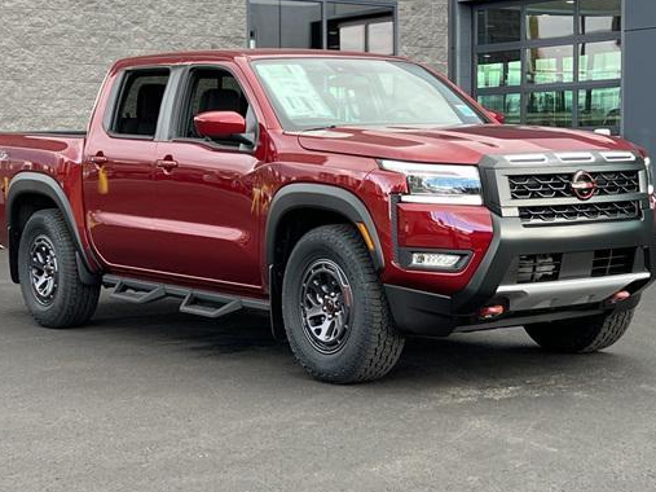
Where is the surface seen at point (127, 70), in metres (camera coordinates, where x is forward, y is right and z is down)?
(8.77, -1.36, -1.19)

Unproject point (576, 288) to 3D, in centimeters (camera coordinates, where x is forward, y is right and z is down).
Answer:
(661, 128, 22)

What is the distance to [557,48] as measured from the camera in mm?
18608

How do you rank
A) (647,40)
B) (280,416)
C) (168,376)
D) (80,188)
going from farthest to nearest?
(647,40) > (80,188) > (168,376) > (280,416)

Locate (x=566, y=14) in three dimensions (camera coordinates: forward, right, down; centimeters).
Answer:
(1839, 340, -330)

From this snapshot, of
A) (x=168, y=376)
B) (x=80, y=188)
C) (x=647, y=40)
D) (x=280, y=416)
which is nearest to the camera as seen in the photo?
(x=280, y=416)

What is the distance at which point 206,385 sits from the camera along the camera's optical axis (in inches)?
274

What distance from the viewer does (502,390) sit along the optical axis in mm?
6687

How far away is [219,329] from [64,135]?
181 centimetres

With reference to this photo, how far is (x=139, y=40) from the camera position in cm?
1738

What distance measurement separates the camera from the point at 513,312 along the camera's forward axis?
659 centimetres

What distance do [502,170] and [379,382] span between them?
4.48 ft

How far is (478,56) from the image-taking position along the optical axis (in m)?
20.3

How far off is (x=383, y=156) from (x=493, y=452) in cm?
182

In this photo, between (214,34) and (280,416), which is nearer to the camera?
(280,416)

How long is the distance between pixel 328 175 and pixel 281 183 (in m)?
0.40

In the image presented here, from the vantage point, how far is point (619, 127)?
58.0 feet

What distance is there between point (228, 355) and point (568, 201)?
2456 mm

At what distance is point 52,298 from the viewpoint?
9.05 m

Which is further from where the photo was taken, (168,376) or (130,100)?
(130,100)

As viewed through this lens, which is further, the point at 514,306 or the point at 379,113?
the point at 379,113

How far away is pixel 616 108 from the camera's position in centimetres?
1773

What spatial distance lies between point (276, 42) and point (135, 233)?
10900mm
